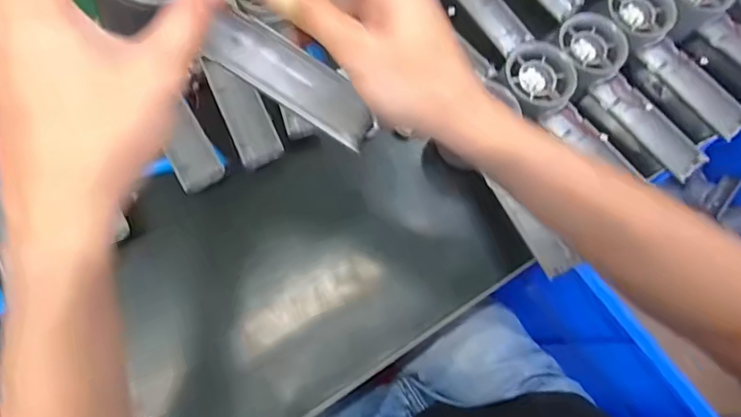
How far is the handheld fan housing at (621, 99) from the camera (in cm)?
42.7
